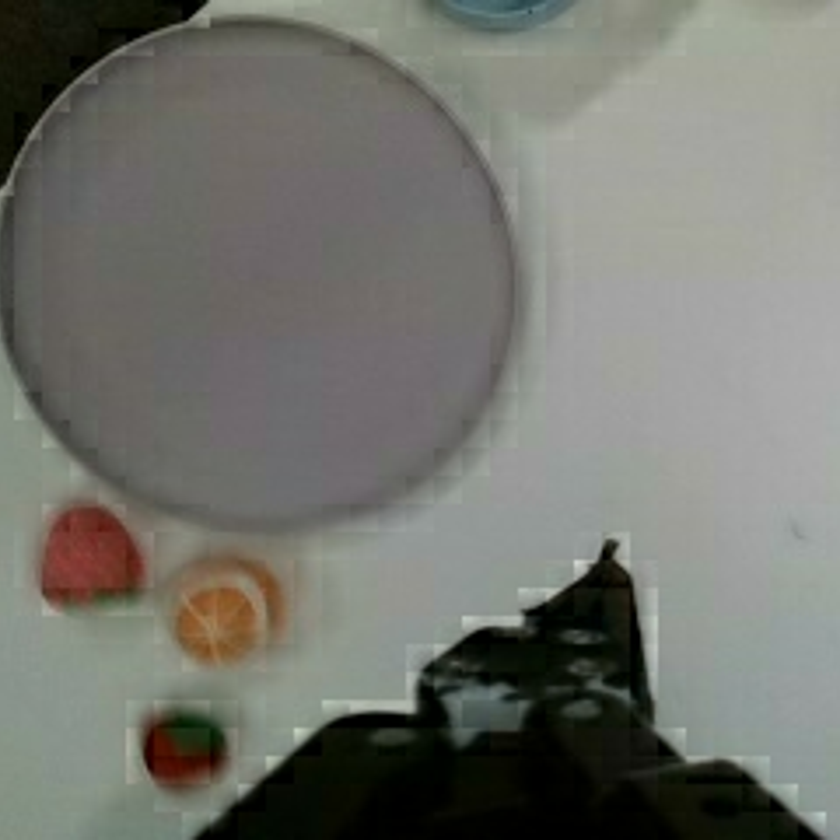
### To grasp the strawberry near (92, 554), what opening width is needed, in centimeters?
Approx. 4.6 centimeters.

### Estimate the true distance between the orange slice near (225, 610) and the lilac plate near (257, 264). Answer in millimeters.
Approx. 166 millimeters.

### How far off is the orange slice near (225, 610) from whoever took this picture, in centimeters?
Approx. 52.0 centimeters.

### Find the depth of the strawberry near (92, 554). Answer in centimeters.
Approx. 53.0 centimeters.

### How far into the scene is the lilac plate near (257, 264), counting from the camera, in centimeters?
Approx. 50.2 centimeters.

